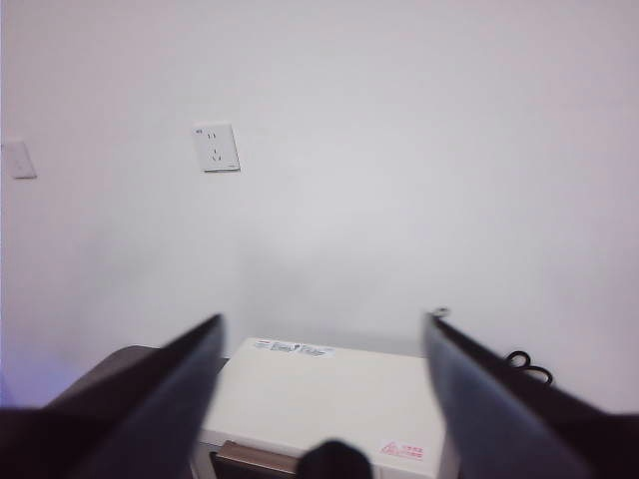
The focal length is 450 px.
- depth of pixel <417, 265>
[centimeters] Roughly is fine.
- Estimated at 83 cm.
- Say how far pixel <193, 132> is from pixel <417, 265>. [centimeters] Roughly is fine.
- Just about 51 cm.
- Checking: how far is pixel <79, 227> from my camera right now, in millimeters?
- Depth: 1099 mm.
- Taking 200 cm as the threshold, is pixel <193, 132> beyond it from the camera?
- Nope.
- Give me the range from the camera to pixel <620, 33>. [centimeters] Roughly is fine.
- I'd say 59 cm.
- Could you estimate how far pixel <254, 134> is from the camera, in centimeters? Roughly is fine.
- The camera is 84 cm from pixel <254, 134>.
